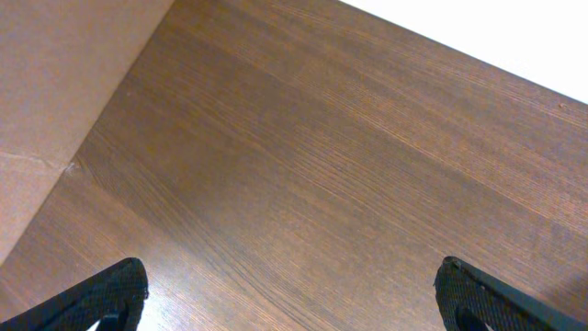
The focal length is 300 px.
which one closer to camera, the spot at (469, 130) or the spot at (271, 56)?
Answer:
the spot at (469, 130)
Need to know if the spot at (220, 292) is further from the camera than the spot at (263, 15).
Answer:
nope
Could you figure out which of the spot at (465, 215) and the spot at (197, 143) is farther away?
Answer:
the spot at (197, 143)
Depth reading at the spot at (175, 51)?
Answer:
18.9 inches
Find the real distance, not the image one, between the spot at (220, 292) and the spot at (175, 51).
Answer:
14.8 inches
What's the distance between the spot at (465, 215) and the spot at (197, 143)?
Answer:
14.8 inches
